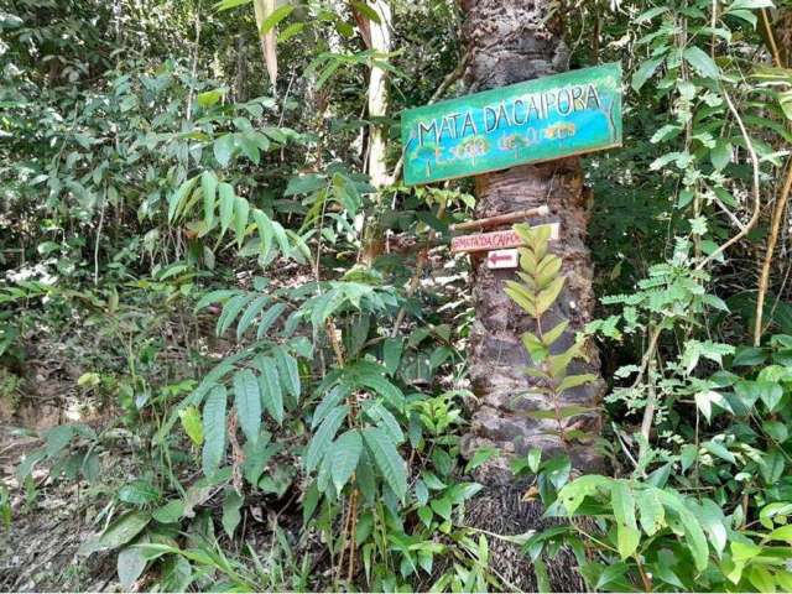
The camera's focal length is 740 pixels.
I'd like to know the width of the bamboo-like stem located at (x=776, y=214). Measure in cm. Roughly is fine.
~3 centimetres
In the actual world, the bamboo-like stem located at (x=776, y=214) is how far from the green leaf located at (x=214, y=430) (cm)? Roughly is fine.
~208 centimetres
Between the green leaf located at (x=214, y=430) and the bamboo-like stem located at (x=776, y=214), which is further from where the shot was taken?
The bamboo-like stem
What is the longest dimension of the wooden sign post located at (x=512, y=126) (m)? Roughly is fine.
~0.79 metres
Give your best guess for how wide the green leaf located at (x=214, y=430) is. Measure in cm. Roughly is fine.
~6 centimetres
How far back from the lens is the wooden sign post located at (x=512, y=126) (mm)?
~2663 millimetres
